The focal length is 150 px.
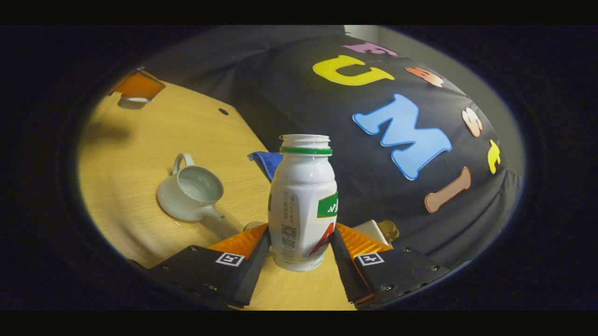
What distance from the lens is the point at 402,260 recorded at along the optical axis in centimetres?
6.2

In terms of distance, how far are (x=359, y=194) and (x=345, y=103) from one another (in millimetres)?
378

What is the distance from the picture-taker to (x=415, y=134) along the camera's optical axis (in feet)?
1.337

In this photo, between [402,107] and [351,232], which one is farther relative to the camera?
[402,107]

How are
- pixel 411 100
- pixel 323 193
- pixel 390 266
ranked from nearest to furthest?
1. pixel 390 266
2. pixel 323 193
3. pixel 411 100

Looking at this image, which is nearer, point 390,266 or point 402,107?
point 390,266

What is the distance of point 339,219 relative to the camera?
0.553 m

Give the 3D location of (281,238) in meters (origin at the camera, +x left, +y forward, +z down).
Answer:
(0.011, 0.119, 0.052)

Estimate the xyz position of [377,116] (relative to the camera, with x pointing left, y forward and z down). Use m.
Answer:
(-0.291, 0.443, -0.267)

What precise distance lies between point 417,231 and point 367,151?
41.8cm

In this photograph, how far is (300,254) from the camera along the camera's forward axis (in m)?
0.119

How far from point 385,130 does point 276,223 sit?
52.4 cm

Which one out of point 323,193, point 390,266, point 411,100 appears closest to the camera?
point 390,266

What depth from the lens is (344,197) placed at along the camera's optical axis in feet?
1.744

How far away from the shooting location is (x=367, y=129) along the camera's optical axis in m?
0.464

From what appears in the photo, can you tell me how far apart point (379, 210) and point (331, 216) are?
478 millimetres

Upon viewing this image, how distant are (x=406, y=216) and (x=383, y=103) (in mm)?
485

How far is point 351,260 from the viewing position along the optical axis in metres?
0.080

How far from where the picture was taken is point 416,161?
0.420 metres

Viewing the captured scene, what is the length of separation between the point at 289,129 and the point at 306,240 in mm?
529

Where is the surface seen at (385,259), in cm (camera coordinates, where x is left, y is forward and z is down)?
(-5.3, 6.9, 5.2)

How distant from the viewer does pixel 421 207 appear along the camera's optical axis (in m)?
0.428

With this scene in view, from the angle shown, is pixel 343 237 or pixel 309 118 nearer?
pixel 343 237
